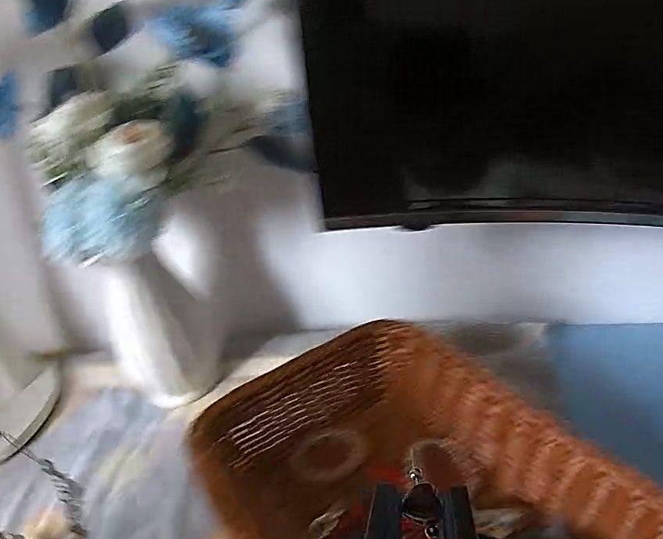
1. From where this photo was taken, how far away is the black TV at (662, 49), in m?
0.217 m
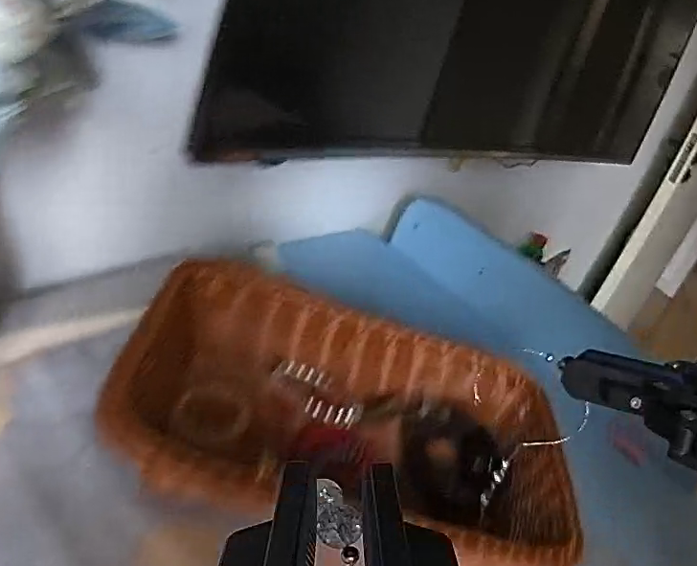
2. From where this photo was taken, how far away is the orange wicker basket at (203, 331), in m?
0.414 m
